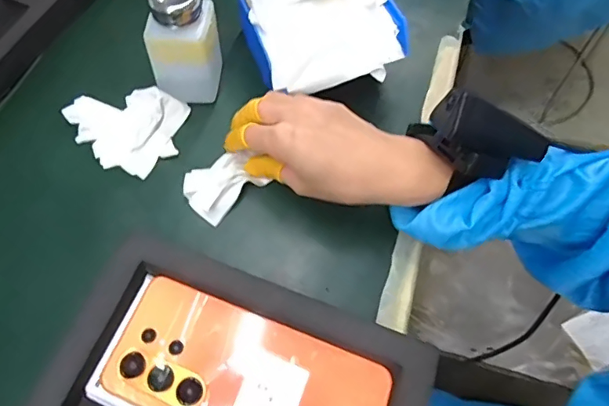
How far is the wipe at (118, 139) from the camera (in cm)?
41.9
